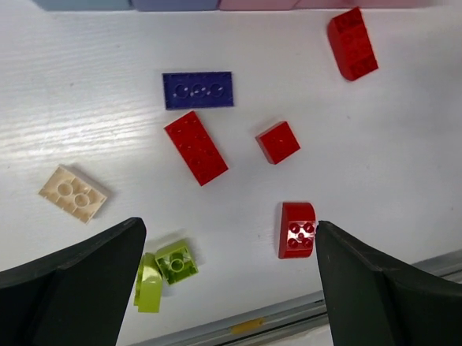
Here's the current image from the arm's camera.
[request] If the beige lego at pixel column 74, row 193 and the red lego at pixel column 298, row 230 were packed in a box in reverse order from how the photo shows them, which side would the beige lego at pixel column 74, row 193 be on, right or left?
[reply] Right.
[request] If you read the image row by row starting at the bottom edge, which of the beige lego at pixel column 74, row 193 or the dark blue lego at pixel column 198, row 89 comes up first?
[reply] The beige lego.
[request] Which side of the frame, right or left, would you cut away to lose the red lego at pixel column 298, row 230 while keeping the beige lego at pixel column 74, row 193?
[reply] Right.
